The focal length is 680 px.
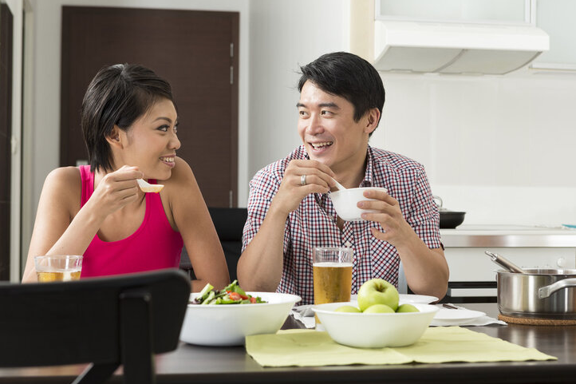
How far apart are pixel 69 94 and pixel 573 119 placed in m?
3.73

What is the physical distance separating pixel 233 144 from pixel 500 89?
2669 millimetres

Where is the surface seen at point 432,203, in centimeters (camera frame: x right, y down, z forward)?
(41, 3, 195)

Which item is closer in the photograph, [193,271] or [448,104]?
[193,271]

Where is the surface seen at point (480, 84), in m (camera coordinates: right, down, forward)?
(0.97, -0.54, 3.43)

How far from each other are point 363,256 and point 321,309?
76 centimetres

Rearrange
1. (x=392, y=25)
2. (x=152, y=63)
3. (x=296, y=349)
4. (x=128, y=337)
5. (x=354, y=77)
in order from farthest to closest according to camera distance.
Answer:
(x=152, y=63) > (x=392, y=25) > (x=354, y=77) > (x=296, y=349) > (x=128, y=337)

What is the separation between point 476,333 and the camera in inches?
46.6

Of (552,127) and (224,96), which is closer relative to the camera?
(552,127)

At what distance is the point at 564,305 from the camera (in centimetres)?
131

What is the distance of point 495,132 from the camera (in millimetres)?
3452

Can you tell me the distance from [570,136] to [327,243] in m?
2.18

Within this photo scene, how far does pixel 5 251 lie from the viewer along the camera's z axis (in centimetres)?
444

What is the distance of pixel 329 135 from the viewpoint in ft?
6.03

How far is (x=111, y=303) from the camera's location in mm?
600

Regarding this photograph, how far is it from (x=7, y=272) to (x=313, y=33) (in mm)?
2648

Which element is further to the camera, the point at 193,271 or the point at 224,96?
the point at 224,96

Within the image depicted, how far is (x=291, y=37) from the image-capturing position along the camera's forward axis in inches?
155

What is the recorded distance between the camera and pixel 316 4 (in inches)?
139

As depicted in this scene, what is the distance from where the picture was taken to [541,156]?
3502mm

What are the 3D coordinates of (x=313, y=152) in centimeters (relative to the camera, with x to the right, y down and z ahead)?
(7, -11, 185)

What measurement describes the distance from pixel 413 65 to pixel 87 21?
3197mm

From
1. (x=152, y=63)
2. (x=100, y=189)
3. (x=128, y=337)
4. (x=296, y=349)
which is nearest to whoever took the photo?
(x=128, y=337)
